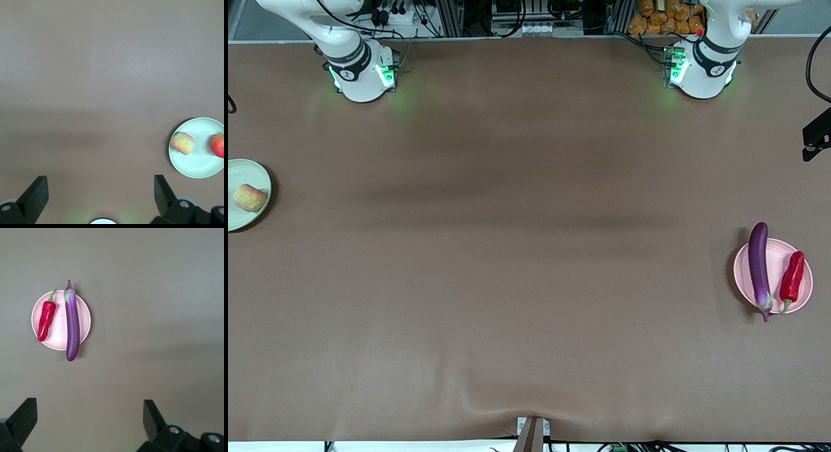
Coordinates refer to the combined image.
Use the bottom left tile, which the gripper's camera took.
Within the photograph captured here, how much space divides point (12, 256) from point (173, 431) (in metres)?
0.69

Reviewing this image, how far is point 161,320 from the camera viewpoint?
24.33 inches

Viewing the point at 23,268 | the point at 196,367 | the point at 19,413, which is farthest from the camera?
the point at 196,367

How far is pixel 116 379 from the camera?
64.3 cm

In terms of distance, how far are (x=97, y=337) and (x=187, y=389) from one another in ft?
1.21

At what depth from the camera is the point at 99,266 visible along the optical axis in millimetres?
590

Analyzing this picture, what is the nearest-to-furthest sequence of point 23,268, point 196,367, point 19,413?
point 19,413
point 23,268
point 196,367

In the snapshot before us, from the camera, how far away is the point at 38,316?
593 mm

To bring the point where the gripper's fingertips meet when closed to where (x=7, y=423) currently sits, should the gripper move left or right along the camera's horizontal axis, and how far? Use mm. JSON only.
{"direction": "left", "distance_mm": 47}

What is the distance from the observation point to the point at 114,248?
584 mm

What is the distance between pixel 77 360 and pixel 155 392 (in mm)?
298

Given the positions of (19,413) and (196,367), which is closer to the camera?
(19,413)

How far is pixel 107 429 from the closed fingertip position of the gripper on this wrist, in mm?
574

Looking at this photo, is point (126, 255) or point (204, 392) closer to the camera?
point (126, 255)

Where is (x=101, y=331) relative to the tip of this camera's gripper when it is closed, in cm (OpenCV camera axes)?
(-1.7, -9.3, 45.7)

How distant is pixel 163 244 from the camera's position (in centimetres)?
58.5

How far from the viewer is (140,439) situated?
0.68 meters

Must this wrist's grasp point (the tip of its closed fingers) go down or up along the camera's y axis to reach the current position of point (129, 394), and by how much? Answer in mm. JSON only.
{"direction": "down", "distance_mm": 133}

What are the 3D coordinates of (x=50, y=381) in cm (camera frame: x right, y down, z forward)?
(-22.4, 15.1, 64.0)

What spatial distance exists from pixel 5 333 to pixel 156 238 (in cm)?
59.9

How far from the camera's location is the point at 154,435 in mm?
118

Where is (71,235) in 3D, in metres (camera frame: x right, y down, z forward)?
(-0.132, -0.335, 0.576)

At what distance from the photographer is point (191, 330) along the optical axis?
62.4 cm

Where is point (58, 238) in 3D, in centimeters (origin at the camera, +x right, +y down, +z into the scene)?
(-17.3, -33.0, 57.6)

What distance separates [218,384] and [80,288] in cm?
58.3

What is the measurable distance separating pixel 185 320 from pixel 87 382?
1.303 feet
